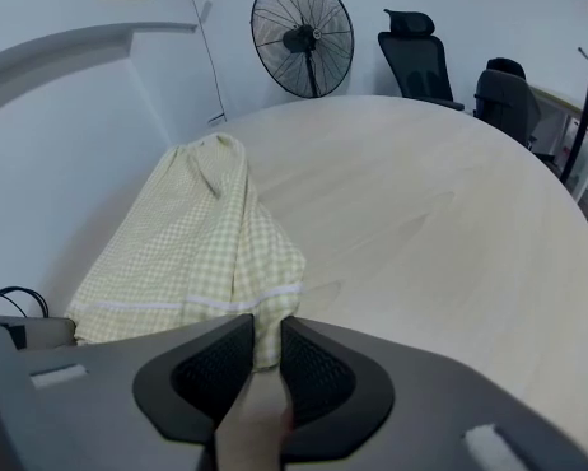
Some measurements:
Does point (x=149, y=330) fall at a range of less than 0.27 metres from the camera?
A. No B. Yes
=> B.
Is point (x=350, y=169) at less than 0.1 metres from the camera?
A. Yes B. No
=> B.
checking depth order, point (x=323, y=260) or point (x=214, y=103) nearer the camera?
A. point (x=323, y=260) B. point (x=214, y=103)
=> A.
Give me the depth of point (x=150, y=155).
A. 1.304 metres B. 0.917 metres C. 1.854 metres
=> B.
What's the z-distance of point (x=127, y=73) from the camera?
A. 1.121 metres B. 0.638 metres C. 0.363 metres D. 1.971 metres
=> B.
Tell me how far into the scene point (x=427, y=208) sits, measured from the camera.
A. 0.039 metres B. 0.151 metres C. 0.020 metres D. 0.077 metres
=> B.
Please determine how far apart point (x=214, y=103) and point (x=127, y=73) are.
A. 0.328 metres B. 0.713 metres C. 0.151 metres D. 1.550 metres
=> B.
